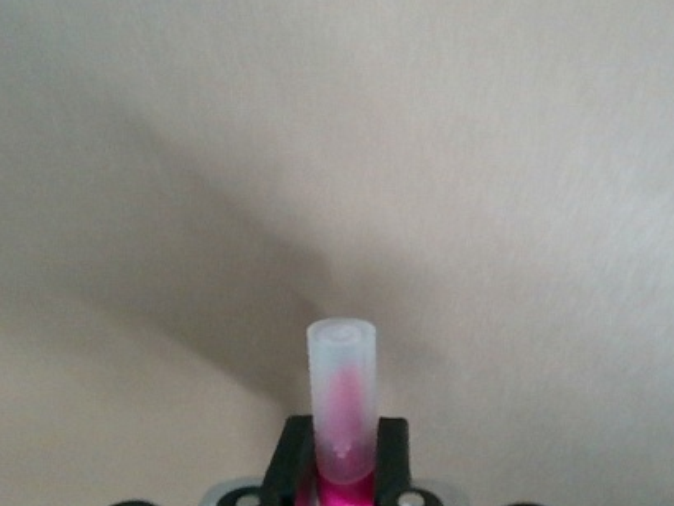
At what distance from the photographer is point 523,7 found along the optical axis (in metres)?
0.161

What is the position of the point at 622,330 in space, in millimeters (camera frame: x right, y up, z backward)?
(84, -23, -182)

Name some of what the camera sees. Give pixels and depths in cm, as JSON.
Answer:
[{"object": "magenta-pink felt marker", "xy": [345, 500], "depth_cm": 14.1}]

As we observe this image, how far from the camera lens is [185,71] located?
0.570ft

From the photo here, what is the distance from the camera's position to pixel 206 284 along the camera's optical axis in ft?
0.622

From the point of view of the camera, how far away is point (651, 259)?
17.6cm

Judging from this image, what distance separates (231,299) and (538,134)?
0.325 ft

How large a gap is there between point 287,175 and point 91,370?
3.39 inches

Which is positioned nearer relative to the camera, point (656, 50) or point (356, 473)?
point (356, 473)

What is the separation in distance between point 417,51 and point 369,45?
0.042 feet

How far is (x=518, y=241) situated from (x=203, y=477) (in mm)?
123

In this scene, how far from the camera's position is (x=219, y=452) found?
20.4 centimetres

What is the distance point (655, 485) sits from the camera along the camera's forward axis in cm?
19.5

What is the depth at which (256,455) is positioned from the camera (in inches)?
8.03

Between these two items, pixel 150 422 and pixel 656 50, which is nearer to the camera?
pixel 656 50

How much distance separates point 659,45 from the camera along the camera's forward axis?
0.160 m

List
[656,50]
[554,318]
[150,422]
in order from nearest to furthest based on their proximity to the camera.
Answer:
[656,50]
[554,318]
[150,422]

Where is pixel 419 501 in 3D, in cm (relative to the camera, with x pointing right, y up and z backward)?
(1.5, -4.6, -11.8)
